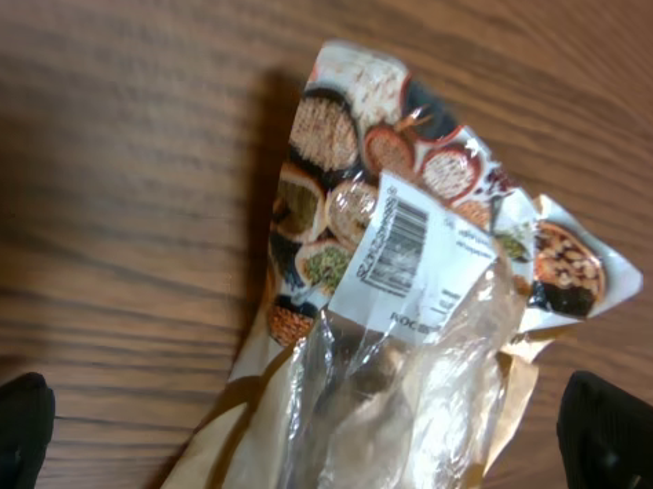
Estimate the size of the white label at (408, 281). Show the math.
True size ≈ 3.8 cm
Edges: (387, 331), (442, 207)
Size in pixels = √((442 − 387)² + (331 − 207)²) = 136 px
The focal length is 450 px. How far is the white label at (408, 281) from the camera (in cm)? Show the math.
Distance from the camera = focal length × true size / size in pixels = 450 × 3.8 / 136 = 12.6 cm
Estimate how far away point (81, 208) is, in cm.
11.3
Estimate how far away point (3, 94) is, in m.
0.102
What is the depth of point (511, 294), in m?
0.153
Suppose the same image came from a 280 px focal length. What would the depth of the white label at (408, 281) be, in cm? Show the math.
Distance from the camera = focal length × true size / size in pixels = 280 × 3.8 / 136 = 7.8 cm
